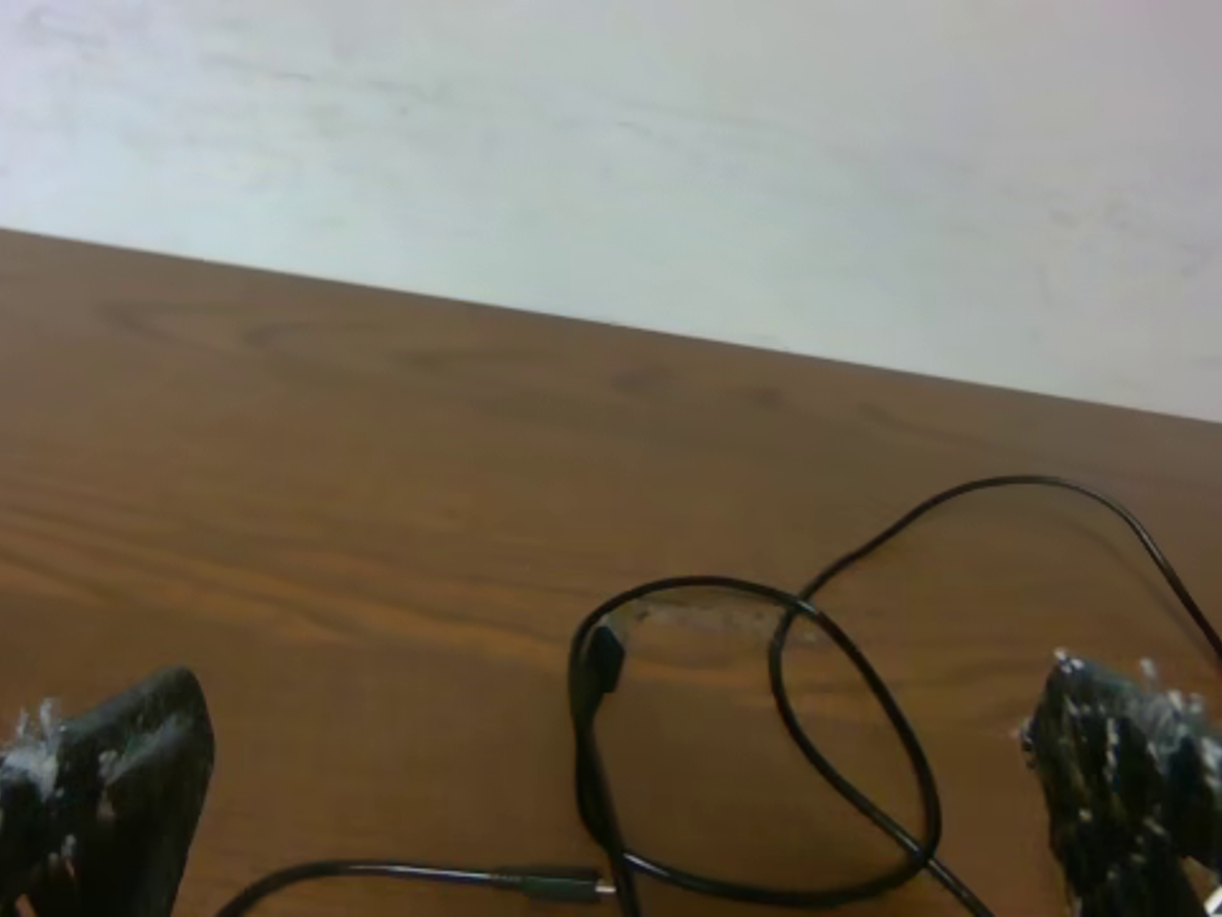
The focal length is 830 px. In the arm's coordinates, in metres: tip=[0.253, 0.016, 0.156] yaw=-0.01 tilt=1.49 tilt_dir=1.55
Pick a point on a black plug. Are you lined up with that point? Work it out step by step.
Black plug: pixel (602, 668)
Where the gripper would land if lowered vertically: below the image
Offset right in the image ≈ 0.016 m
Offset up in the image ≈ 0.175 m
Image right, in the arm's axes = (cos(yaw), sin(yaw)) = (cos(-0.01), sin(-0.01)) = (1.000, -0.010)
Image up, in the arm's axes = (-sin(yaw), cos(yaw)) = (0.010, 1.000)
Move = offset right × image right + offset up × image up = 0.016 × (1.000, -0.010) + 0.175 × (0.010, 1.000) = (0.018, 0.175) m
Target = tip + move = (0.253, 0.016) + (0.018, 0.175) = (0.271, 0.191) m
Length of the move = √(0.018² + 0.175²) = 0.176 m
Lined up (within 0.02 m)? 0.176 ≥ 0.02, so no
